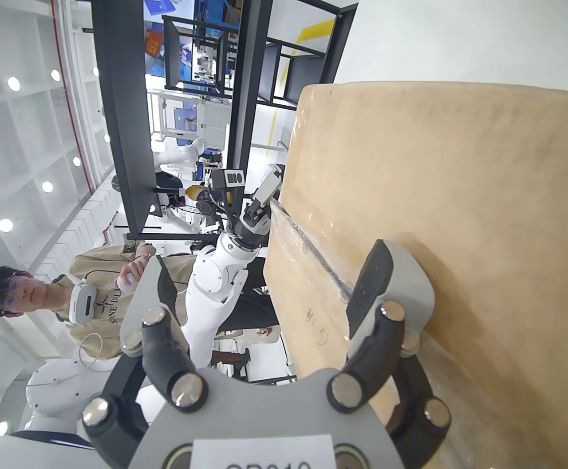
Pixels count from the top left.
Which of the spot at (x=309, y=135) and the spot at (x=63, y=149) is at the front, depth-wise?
the spot at (x=309, y=135)
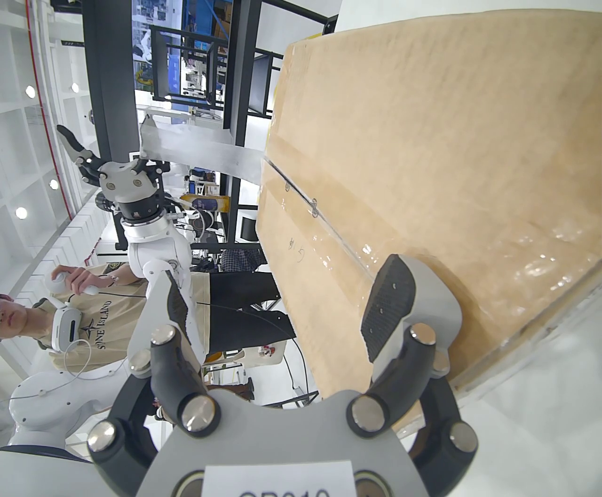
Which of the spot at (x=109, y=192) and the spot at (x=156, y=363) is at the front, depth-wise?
the spot at (x=156, y=363)
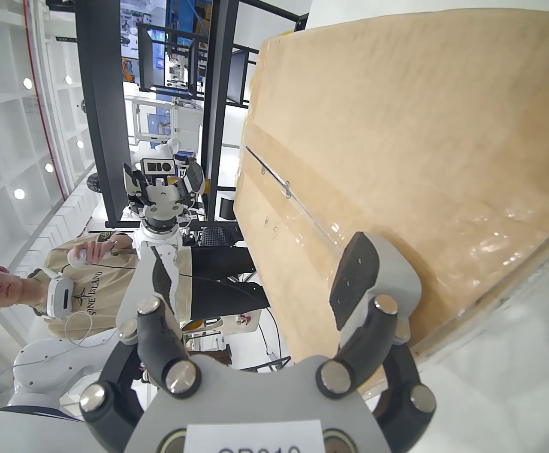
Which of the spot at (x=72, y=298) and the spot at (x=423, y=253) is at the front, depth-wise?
the spot at (x=423, y=253)
